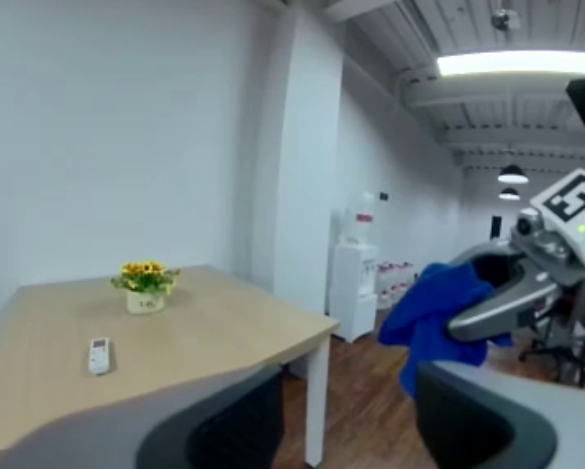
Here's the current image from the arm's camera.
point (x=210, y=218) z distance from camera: 58 inches
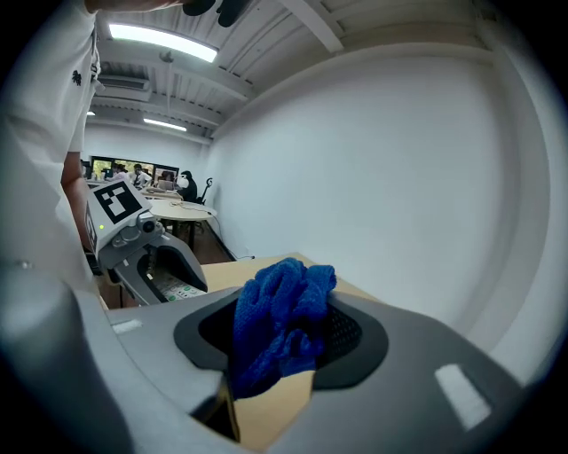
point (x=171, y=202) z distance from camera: 58 inches
